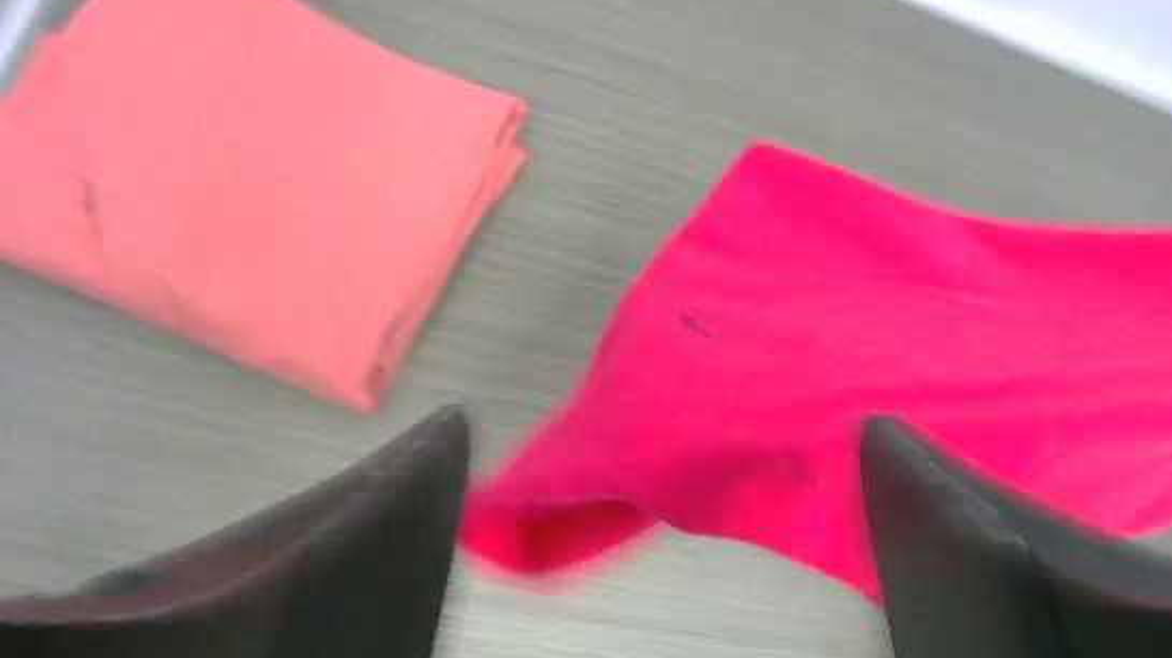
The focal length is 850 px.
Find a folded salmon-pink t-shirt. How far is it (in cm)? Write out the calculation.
Pixel: (239, 216)
Opposite edges: (23, 65), (450, 270)
Apparent size = √((450 - 23)² + (270 - 65)²) = 474 px
Physical size ≈ 24.9 cm
Distance = focal length · physical size / apparent size = 850 · 24.9 / 474 = 44.7 cm
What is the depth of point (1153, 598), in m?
0.066
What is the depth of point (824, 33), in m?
0.666
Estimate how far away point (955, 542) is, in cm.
10.1
